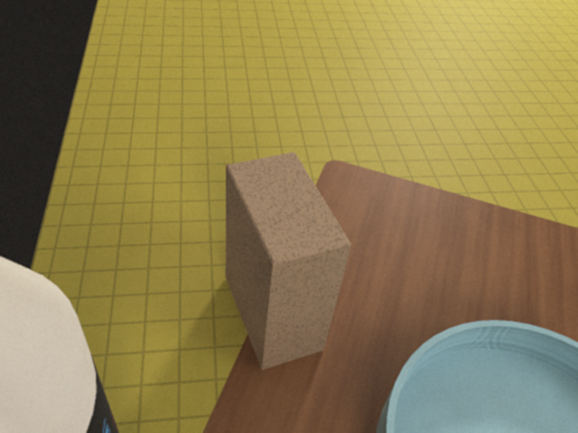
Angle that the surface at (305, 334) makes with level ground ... 90°
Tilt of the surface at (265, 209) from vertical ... 90°
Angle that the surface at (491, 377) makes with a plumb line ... 90°
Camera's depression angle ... 46°
